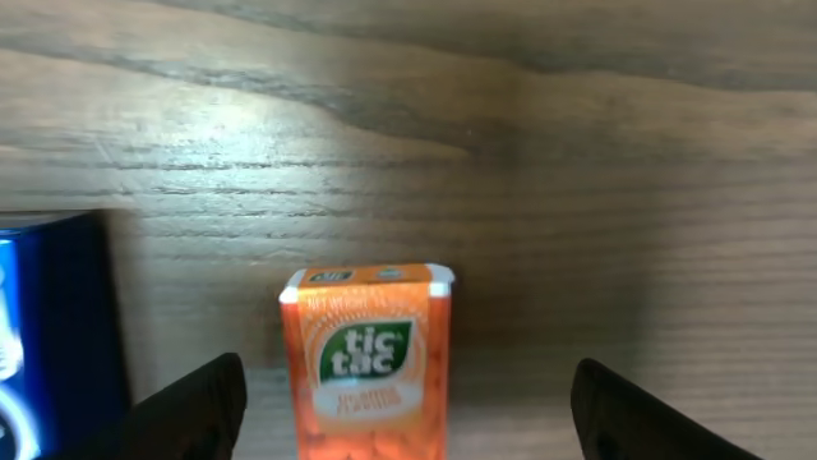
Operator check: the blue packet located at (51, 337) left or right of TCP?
Left

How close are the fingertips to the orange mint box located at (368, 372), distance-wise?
10 mm

